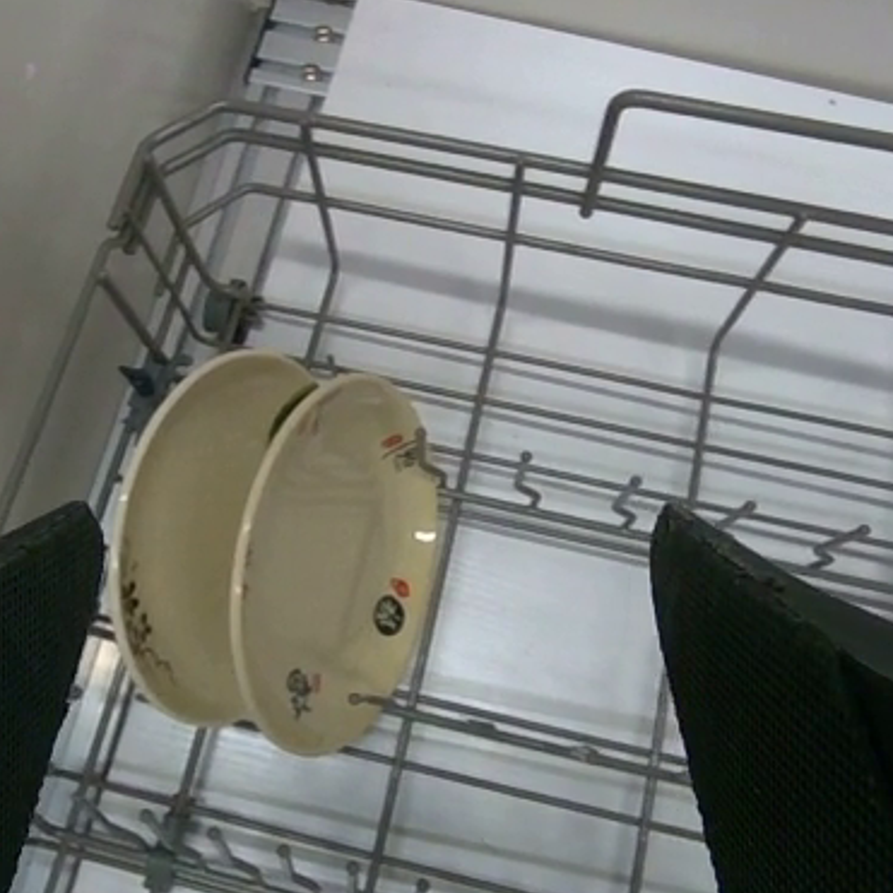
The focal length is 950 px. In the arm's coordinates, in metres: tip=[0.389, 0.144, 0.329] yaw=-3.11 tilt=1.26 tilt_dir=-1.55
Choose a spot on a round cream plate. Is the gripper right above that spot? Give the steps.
Round cream plate: pixel (340, 525)
Where the gripper would land: (377, 691)
Offset right in the image: about -0.017 m
Offset up in the image: about 0.066 m
Image right, in the arm's axes = (cos(yaw), sin(yaw)) = (cos(-3.11), sin(-3.11)) = (-1.000, -0.032)
Image up, in the arm's axes = (-sin(yaw), cos(yaw)) = (0.032, -1.000)
Move = offset right * image right + offset up * image up = -0.017 * (-1.000, -0.032) + 0.066 * (0.032, -1.000) = (0.019, -0.065) m
Goal = tip + move = (0.389, 0.144) + (0.019, -0.065) = (0.408, 0.079) m
Distance to move = sqrt(0.019^2 + (-0.065)^2) = 0.068 m
Lined up (within 0.02 m)? 0.068 >= 0.02, so no
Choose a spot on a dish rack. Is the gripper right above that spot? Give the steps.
Dish rack: pixel (511, 831)
Where the gripper would land: (377, 691)
Offset right in the image: about 0.061 m
Offset up in the image: about -0.057 m
Image right, in the arm's axes = (cos(yaw), sin(yaw)) = (cos(-3.11), sin(-3.11)) = (-1.000, -0.032)
Image up, in the arm's axes = (-sin(yaw), cos(yaw)) = (0.032, -1.000)
Move = offset right * image right + offset up * image up = 0.061 * (-1.000, -0.032) + (-0.057) * (0.032, -1.000) = (-0.063, 0.055) m
Goal = tip + move = (0.389, 0.144) + (-0.063, 0.055) = (0.326, 0.199) m
Distance to move = sqrt((-0.063)^2 + 0.055^2) = 0.084 m
Lined up (within 0.02 m)? 0.084 >= 0.02, so no
